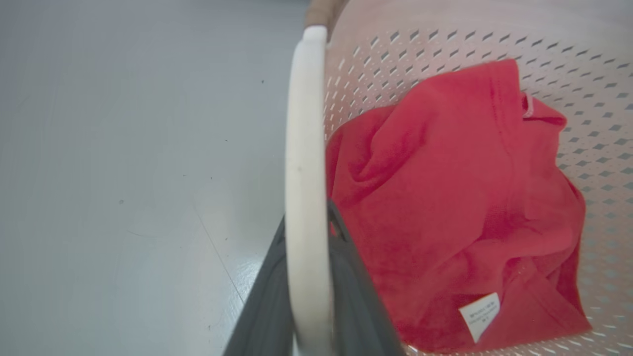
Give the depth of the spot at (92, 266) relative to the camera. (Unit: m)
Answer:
0.235 m
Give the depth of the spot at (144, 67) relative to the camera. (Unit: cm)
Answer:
25.3 cm
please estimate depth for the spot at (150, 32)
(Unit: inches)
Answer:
10.1 in
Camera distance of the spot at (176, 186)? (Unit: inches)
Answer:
9.7 in
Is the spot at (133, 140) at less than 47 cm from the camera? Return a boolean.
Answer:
True
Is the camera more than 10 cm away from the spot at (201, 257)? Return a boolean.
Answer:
True
